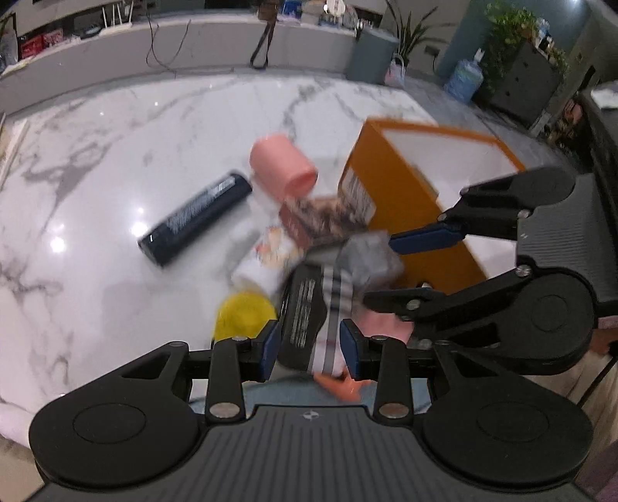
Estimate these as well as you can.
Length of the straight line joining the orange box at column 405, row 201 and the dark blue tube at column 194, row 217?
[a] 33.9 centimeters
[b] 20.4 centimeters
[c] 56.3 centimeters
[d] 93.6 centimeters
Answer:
b
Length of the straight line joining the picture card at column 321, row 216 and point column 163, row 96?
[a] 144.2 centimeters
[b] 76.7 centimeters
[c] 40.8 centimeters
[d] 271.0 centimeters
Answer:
c
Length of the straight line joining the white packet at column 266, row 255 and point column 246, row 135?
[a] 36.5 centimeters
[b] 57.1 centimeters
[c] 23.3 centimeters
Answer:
c
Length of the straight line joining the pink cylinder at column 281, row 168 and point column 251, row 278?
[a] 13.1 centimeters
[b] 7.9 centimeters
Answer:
a
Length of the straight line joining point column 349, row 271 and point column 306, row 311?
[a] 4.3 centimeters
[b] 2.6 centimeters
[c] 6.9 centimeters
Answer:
c
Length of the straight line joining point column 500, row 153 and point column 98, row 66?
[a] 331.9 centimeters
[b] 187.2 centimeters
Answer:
b
